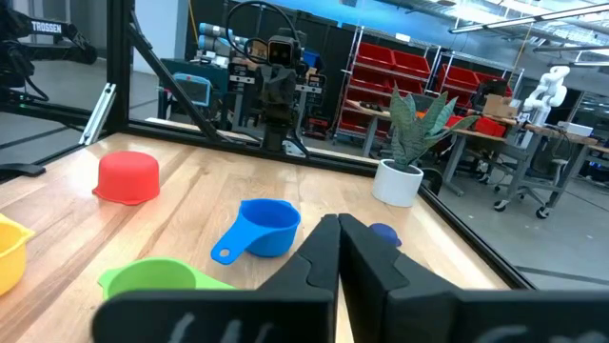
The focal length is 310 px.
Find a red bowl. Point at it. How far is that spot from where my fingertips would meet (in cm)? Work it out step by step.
Where the fingertips would meet: pixel (335, 225), depth: about 10.9 cm
Red bowl: pixel (127, 179), depth: about 42.1 cm
Ahead = object depth - fingertip depth = 42.1 - 10.9 = 31.2 cm
Right of the fingertips: about -25.5 cm
Down from the fingertips: about -1.0 cm
Distance = sqrt(ahead^2 + right^2 + down^2) = sqrt(31.2^2 + (-25.5)^2 + (-1.0)^2) = 40.3 cm
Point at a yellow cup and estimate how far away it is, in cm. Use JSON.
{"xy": [15, 234], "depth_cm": 27.4}
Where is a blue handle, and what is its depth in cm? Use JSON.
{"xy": [244, 232], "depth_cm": 34.5}
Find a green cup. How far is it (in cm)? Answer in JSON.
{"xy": [155, 272], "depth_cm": 28.0}
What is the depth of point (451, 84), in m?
3.597
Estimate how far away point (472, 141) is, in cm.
348.9
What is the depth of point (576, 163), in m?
3.229
